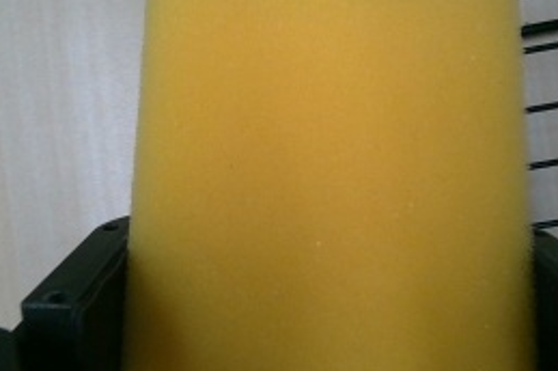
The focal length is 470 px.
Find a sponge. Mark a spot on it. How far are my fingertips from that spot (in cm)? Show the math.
Where the fingertips would meet: at (305, 234), depth ≈ 11.2 cm
Sponge: at (330, 216), depth ≈ 6.7 cm
Ahead = object depth − fingertip depth = 6.7 − 11.2 = -4.5 cm
Right of the fingertips ≈ 0.0 cm
Down from the fingertips ≈ -0.5 cm
Total distance = √(ahead² + right² + down²) = √((-4.5)² + 0.0² + (-0.5)²) = 4.5 cm
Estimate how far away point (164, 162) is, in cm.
7.0
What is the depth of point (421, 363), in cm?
6.5
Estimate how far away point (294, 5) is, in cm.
7.1
